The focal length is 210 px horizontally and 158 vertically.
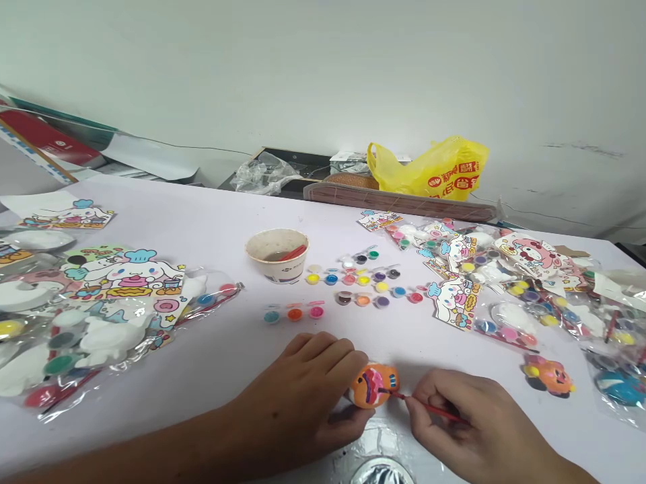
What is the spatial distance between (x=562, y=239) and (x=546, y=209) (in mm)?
890

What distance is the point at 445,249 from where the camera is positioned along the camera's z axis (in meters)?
0.34

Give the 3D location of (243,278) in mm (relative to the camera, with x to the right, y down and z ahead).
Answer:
(-110, 68, 322)

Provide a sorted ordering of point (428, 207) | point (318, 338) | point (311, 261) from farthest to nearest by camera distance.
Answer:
point (428, 207)
point (311, 261)
point (318, 338)

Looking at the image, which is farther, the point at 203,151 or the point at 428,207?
the point at 203,151

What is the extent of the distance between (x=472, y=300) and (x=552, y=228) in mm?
1338

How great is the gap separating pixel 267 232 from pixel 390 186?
39.5 centimetres

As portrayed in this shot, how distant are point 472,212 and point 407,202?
0.500ft

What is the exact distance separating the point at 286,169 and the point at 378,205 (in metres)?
0.40

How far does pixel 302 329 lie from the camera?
26.6cm

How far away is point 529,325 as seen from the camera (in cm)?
25.6

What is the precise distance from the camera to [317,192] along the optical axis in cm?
44.2

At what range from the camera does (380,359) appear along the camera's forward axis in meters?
0.24

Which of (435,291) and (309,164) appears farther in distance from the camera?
(309,164)

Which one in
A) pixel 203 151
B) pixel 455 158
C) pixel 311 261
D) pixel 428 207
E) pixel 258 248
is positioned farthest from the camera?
pixel 203 151

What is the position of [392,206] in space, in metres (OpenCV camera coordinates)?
(0.155, -0.104, 0.449)

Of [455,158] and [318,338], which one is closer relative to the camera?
[318,338]

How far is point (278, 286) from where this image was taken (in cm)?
31.3

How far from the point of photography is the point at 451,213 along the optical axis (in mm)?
442

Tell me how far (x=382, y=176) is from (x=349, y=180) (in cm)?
12.1

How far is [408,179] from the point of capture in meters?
0.52

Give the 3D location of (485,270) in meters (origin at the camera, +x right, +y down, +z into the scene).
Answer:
(0.261, 0.061, 0.306)

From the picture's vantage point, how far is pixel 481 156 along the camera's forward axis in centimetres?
48.0
